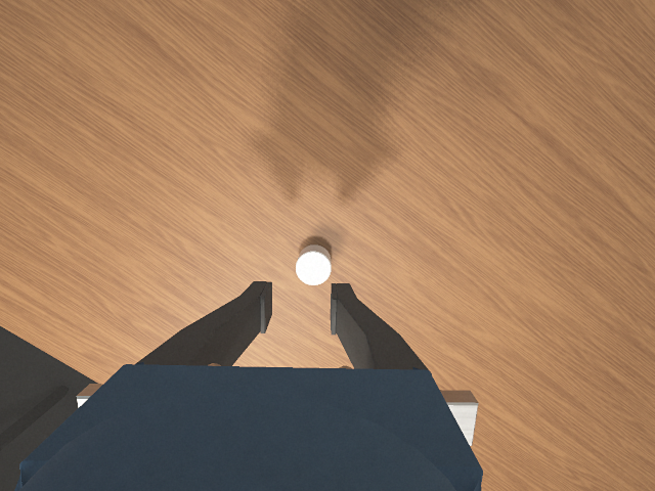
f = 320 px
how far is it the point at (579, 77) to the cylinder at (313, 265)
0.278 m
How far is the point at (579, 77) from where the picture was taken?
0.272 m
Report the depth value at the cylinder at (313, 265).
0.280 m
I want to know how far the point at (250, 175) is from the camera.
0.290 m
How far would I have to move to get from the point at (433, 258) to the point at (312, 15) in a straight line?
0.235 m
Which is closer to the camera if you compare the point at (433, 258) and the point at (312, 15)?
The point at (312, 15)
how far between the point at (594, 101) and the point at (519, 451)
0.362 m
